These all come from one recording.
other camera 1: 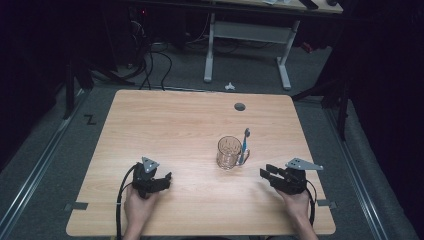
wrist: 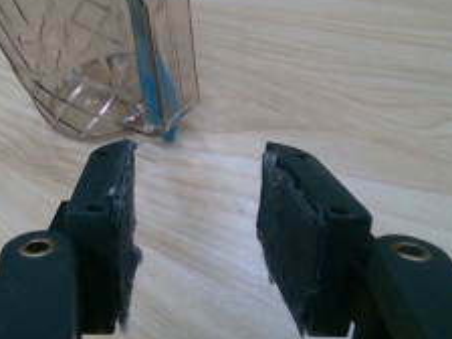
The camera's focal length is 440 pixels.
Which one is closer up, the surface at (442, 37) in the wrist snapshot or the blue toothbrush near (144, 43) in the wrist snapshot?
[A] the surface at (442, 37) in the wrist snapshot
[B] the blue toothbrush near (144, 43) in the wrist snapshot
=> B
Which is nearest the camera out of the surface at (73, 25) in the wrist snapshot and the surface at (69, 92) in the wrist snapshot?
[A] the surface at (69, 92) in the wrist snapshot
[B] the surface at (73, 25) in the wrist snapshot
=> B
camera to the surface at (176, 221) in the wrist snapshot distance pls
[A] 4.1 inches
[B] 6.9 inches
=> B
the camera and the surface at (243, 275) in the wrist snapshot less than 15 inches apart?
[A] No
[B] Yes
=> B
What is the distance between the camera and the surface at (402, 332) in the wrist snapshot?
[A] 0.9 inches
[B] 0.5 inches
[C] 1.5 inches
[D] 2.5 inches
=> D
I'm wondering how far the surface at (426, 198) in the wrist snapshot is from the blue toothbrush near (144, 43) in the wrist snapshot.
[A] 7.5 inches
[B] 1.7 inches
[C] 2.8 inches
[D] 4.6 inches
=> D
